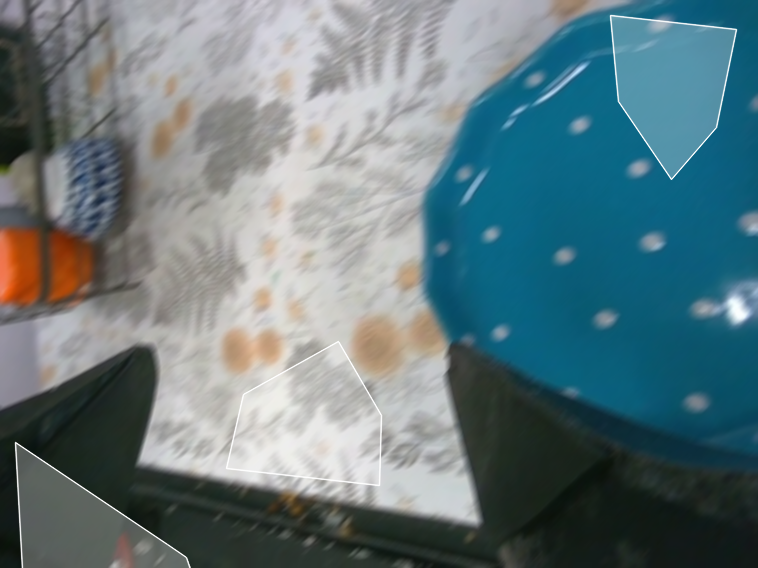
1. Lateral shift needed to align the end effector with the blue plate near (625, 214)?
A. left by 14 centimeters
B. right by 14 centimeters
B.
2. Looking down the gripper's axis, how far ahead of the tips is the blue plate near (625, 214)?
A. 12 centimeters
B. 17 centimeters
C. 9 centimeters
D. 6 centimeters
C.
